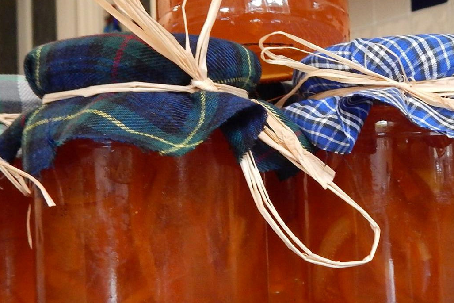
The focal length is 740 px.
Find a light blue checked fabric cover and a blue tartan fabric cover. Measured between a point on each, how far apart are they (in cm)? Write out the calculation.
Light blue checked fabric cover: at (410, 68), depth ≈ 24.7 cm
Blue tartan fabric cover: at (137, 109), depth ≈ 22.6 cm
Difference in the image plane ≈ 8.9 cm
Depth difference = 24.7 - 22.6 = 2.1 cm
Total distance = sqrt(difference in the image plane^2 + depth difference^2) = sqrt(8.9^2 + 2.1^2) = 9.1 cm
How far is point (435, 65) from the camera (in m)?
0.25
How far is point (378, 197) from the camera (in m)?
0.26
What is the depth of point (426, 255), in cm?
26.1
